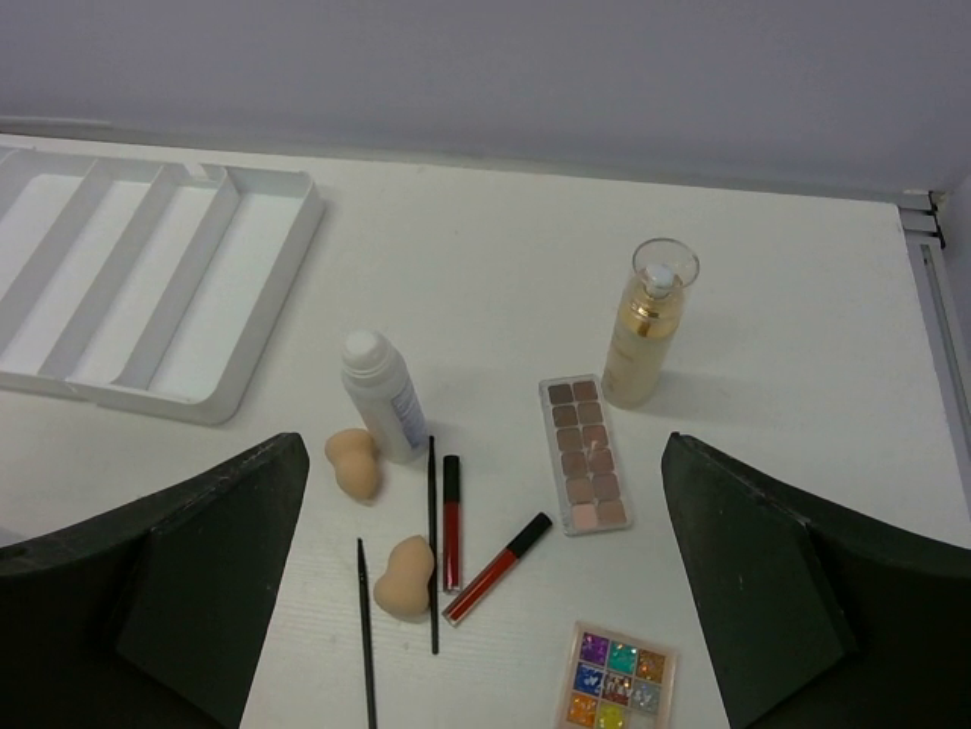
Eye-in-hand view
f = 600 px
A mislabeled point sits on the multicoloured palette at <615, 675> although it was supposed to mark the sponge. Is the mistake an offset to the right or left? right
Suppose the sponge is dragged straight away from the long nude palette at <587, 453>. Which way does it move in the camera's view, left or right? left
